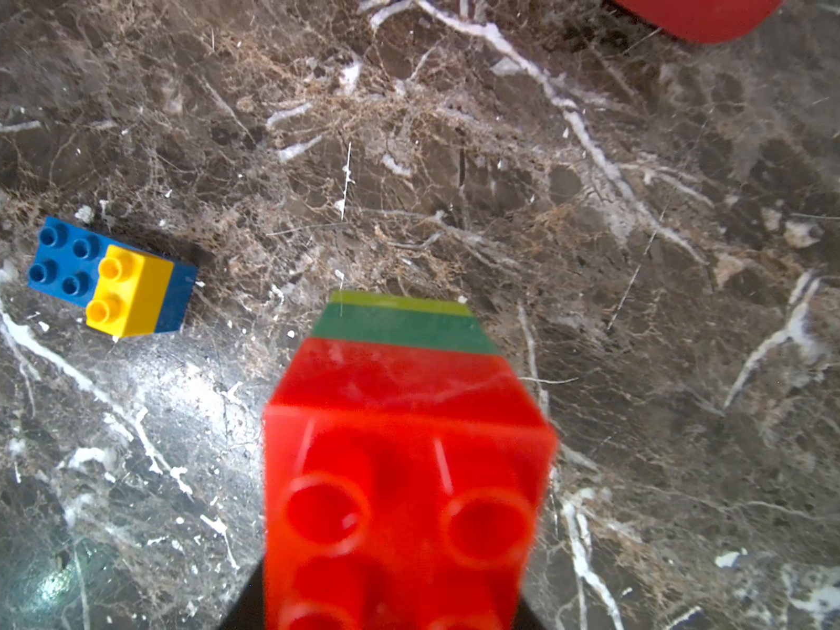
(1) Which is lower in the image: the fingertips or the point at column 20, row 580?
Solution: In the image, the point at column 20, row 580 appears lower than the fingertips.
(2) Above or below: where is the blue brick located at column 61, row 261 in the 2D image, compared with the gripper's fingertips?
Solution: The blue brick located at column 61, row 261 appears above the gripper's fingertips in the 2D image.
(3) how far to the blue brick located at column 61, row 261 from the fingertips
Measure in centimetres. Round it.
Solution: It measures 17 centimetres.
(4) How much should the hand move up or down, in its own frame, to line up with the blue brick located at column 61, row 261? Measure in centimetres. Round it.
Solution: It's 4 centimetres up.
